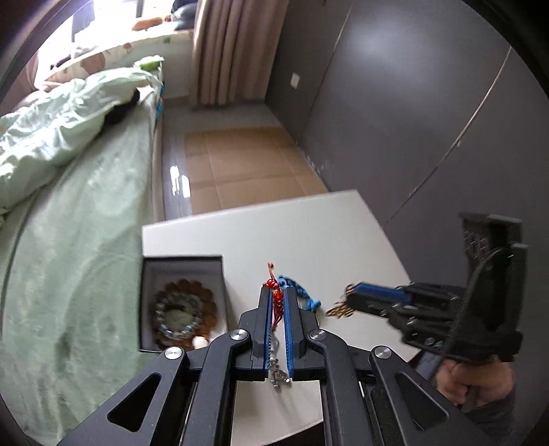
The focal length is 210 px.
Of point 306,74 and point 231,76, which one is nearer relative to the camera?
point 306,74

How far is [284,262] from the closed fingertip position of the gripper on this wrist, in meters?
0.196

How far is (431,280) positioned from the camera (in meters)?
0.605

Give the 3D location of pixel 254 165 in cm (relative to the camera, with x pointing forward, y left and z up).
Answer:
(106.9, 11.3, 38.5)

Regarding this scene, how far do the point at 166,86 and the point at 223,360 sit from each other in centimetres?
173.9

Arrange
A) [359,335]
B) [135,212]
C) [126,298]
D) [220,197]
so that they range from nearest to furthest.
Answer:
[126,298], [359,335], [135,212], [220,197]

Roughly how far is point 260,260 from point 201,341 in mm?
150

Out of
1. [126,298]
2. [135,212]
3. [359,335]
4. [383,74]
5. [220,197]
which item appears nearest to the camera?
[126,298]

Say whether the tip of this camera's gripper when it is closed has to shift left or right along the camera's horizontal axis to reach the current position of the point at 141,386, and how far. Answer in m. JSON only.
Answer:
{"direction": "left", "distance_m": 0.044}

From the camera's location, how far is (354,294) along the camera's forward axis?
0.599ft

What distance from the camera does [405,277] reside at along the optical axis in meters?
0.354

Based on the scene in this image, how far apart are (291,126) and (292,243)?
45.87 inches

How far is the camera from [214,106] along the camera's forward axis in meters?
1.355

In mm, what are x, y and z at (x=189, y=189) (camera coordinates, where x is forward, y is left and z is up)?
(909, 401, 229)

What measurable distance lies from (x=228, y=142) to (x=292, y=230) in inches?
39.49

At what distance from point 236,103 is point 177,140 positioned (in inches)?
26.19

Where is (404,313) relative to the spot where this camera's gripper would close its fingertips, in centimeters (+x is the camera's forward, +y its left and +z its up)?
(1.2, -10.5, -2.6)

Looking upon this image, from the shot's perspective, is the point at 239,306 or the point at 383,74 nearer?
the point at 239,306

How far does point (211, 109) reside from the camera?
131.5 centimetres

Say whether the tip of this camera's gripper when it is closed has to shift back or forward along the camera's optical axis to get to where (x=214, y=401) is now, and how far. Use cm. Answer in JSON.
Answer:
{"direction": "back", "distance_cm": 8.6}

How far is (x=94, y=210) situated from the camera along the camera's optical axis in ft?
0.955

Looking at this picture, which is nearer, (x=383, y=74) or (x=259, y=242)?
(x=259, y=242)

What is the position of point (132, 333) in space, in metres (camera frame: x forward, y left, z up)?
(0.218, 0.196, -0.129)

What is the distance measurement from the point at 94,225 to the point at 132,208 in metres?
0.086

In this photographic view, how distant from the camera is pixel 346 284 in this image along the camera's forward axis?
0.328m

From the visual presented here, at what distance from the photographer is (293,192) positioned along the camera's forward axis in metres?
1.024

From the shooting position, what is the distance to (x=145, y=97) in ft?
1.769
